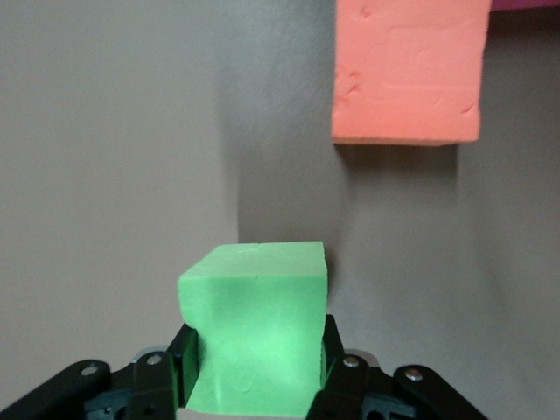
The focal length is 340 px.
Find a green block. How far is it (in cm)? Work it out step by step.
Pixel: (254, 297)
Endpoints: (196, 329), (323, 329)
Size in pixels = 323 − 196 = 127 px
Physical size ≈ 4.9 cm
Depth = focal length × physical size / size in pixels = 340 × 4.9 / 127 = 13.1 cm
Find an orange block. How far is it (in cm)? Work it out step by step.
Pixel: (409, 67)
Endpoints: (335, 70), (480, 73)
Size in pixels = √((480 − 335)² + (73 − 70)²) = 145 px
Physical size ≈ 5.7 cm
Depth = focal length × physical size / size in pixels = 340 × 5.7 / 145 = 13.4 cm
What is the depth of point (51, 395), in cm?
9.6
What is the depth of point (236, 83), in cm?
20.3
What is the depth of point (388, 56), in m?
0.137
